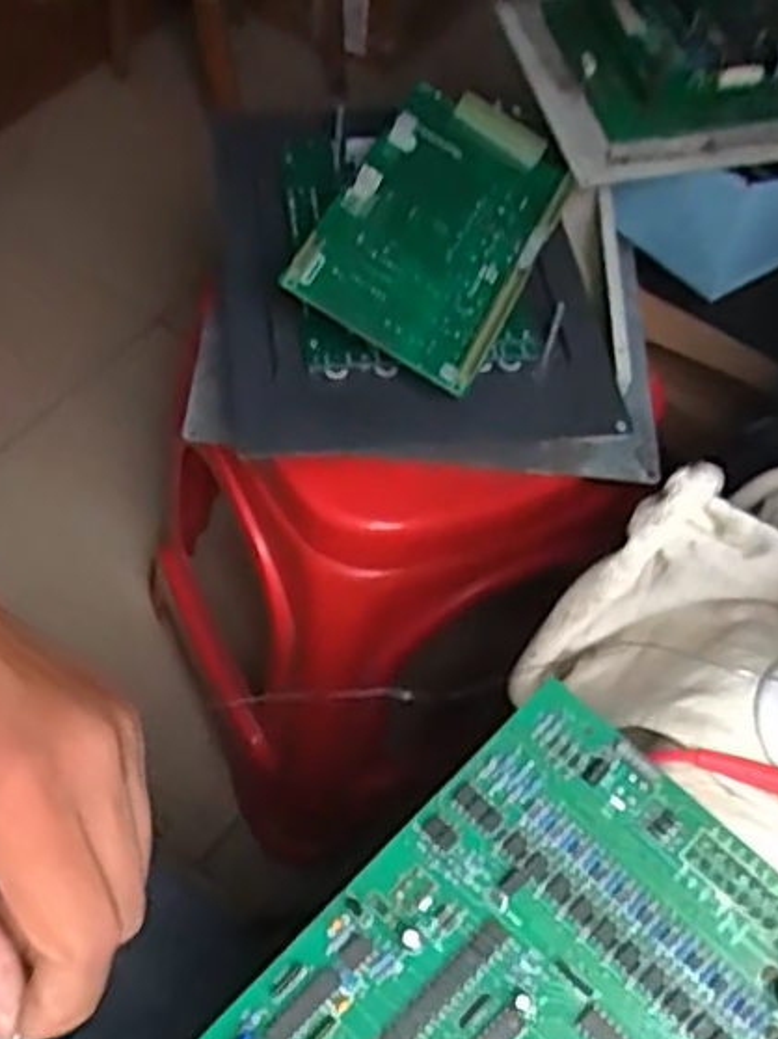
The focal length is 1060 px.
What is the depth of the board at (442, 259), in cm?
62.5
